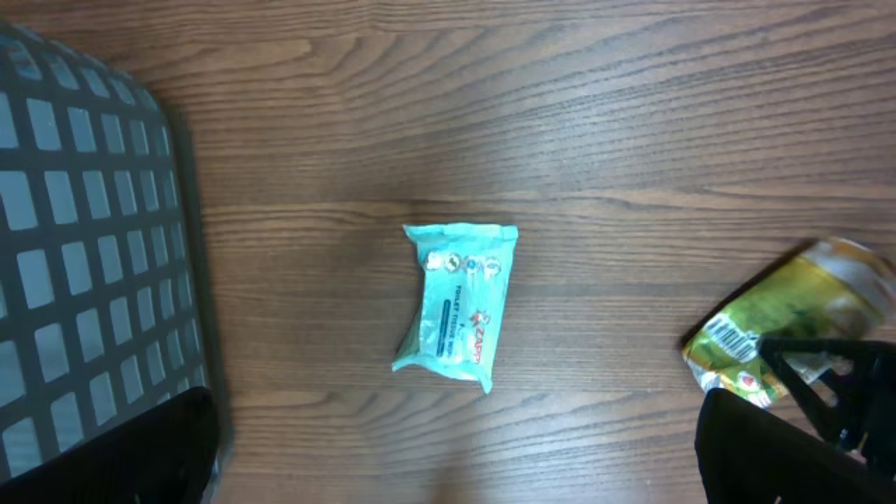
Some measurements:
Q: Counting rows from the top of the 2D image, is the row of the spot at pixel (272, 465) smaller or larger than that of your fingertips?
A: The row number is larger for the spot at pixel (272, 465).
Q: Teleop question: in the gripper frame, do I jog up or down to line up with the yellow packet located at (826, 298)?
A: It's down in the gripper's frame.
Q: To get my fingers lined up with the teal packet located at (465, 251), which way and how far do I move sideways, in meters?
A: Looks like 0.011m to the right.
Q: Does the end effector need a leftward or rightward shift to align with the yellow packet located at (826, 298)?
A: It's right for the yellow packet located at (826, 298).
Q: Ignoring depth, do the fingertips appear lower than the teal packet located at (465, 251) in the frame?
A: Yes.
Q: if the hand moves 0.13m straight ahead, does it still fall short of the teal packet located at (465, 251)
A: Yes.
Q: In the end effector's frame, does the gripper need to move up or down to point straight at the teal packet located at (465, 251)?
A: Go down.
